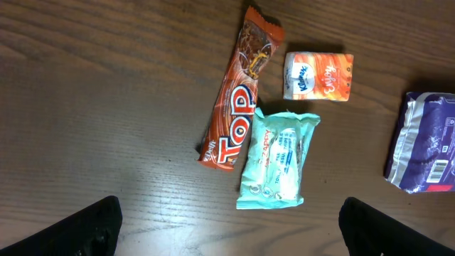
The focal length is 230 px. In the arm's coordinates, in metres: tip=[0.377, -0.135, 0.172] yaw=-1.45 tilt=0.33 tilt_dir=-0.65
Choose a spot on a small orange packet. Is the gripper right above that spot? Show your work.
Small orange packet: pixel (318, 72)
Spot straight below the gripper: (191, 124)
Error right in the picture ≈ 0.132 m
Error up in the picture ≈ 0.061 m
Picture right, in the arm's axes = (cos(yaw), sin(yaw)) = (cos(-1.45), sin(-1.45)) = (0.121, -0.993)
Picture up, in the arm's axes = (-sin(yaw), cos(yaw)) = (0.993, 0.121)
Move = error right × picture right + error up × picture up = 0.132 × (0.121, -0.993) + 0.061 × (0.993, 0.121) = (0.077, -0.124) m
Goal = tip + move = (0.377, -0.135) + (0.077, -0.124) = (0.454, -0.259) m
Distance to move = √(0.077² + (-0.124)²) = 0.146 m
Lined up (within 0.02 m)? 0.146 ≥ 0.02, so no
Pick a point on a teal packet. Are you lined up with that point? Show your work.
Teal packet: pixel (281, 131)
Spot straight below the gripper: (191, 124)
Error right in the picture ≈ 0.096 m
Error up in the picture ≈ -0.004 m
Picture right, in the arm's axes = (cos(yaw), sin(yaw)) = (cos(-1.45), sin(-1.45)) = (0.121, -0.993)
Picture up, in the arm's axes = (-sin(yaw), cos(yaw)) = (0.993, 0.121)
Move = error right × picture right + error up × picture up = 0.096 × (0.121, -0.993) + (-0.004) × (0.993, 0.121) = (0.008, -0.096) m
Goal = tip + move = (0.377, -0.135) + (0.008, -0.096) = (0.385, -0.231) m
Distance to move = √(0.008² + (-0.096)²) = 0.096 m
Lined up (within 0.02 m)? 0.096 ≥ 0.02, so no
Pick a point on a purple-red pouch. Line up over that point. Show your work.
Purple-red pouch: pixel (421, 163)
Spot straight below the gripper: (191, 124)
Error right in the picture ≈ 0.284 m
Error up in the picture ≈ -0.050 m
Picture right, in the arm's axes = (cos(yaw), sin(yaw)) = (cos(-1.45), sin(-1.45)) = (0.121, -0.993)
Picture up, in the arm's axes = (-sin(yaw), cos(yaw)) = (0.993, 0.121)
Move = error right × picture right + error up × picture up = 0.284 × (0.121, -0.993) + (-0.050) × (0.993, 0.121) = (-0.015, -0.288) m
Goal = tip + move = (0.377, -0.135) + (-0.015, -0.288) = (0.362, -0.423) m
Distance to move = √((-0.015)² + (-0.288)²) = 0.288 m
Lined up to begin with (within 0.02 m)? 0.288 ≥ 0.02, so no
